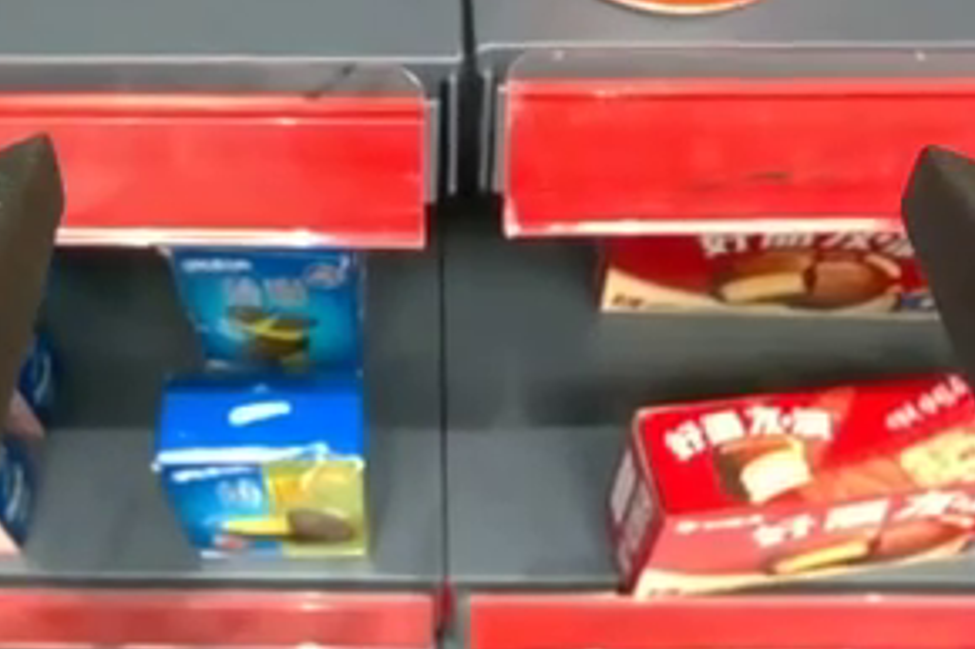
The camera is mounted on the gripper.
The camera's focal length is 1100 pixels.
- If x were measured leftward from the right edge, which of the red wafer box near (778, 485) and the image centre would have the higher x, the object or the centre?
- the centre
- Which half of the photo, left or right, would you crop off to keep the red wafer box near (778, 485)?
- left
